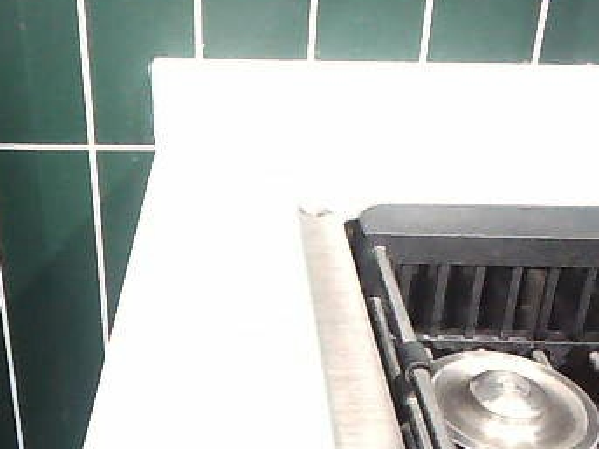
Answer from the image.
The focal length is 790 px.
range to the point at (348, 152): 54.8 centimeters.
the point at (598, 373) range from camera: 44.8 centimeters.
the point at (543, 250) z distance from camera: 43.2 centimeters.
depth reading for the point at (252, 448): 27.2 centimeters.
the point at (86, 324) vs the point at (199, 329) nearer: The point at (199, 329).
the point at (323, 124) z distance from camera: 55.6 centimeters.
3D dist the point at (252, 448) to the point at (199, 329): 7.7 centimeters.
